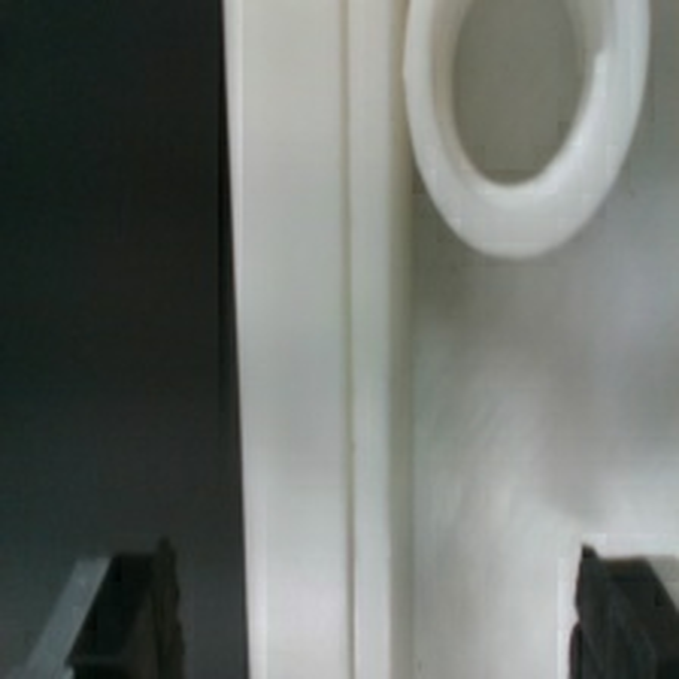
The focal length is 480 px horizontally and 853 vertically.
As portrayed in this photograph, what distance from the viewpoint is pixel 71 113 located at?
0.417ft

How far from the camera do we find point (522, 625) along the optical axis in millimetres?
106

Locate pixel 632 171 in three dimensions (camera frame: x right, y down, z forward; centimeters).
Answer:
(5.3, -1.7, 8.9)

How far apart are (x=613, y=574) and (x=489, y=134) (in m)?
0.048

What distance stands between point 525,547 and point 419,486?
0.077 ft

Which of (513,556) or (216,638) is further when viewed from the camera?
(216,638)

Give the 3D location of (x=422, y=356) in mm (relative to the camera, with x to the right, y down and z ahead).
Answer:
(17, 3, 104)

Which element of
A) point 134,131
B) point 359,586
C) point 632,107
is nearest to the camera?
point 632,107

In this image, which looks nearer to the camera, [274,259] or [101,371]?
[274,259]

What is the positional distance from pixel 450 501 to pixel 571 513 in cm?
2.5

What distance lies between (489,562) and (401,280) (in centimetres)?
4.6

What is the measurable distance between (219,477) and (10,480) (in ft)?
0.253

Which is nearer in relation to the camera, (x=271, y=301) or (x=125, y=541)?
(x=271, y=301)

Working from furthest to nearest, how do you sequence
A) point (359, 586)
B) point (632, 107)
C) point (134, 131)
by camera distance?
point (134, 131)
point (359, 586)
point (632, 107)

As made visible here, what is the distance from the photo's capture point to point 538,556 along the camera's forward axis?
0.339 ft

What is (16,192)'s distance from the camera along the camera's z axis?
0.446ft

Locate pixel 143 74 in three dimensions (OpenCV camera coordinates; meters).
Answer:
(-0.050, -0.036, 0.119)

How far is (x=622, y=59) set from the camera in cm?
6.6

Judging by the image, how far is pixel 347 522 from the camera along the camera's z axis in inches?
3.40

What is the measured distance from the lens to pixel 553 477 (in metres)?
0.100

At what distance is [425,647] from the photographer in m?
0.113

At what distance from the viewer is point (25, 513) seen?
0.152 metres

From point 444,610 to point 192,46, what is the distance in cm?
9.5
